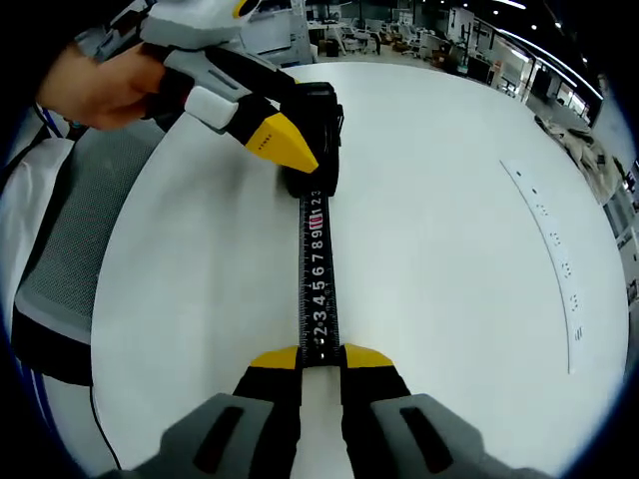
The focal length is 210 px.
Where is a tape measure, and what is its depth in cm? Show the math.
Pixel: (318, 301)
Edge pixels: (300, 278), (333, 278)
Size in pixels = 333 - 300 = 33 px
Physical size ≈ 2.1 cm
Distance = focal length * physical size / size in pixels = 210 * 2.1 / 33 = 13.4 cm
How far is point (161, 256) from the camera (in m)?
0.167
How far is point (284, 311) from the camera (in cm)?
13.9
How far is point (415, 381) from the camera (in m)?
0.110
